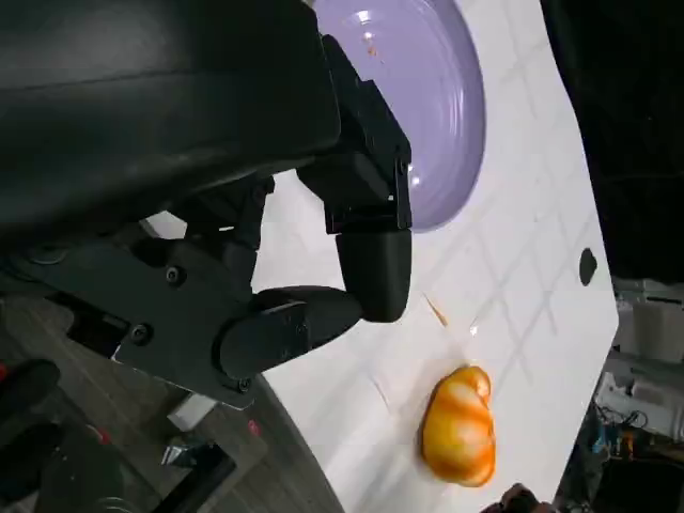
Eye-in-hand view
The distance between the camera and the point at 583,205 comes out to 0.603 m.
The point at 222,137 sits 0.066 m from the camera.
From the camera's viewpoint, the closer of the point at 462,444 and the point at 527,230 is the point at 462,444.
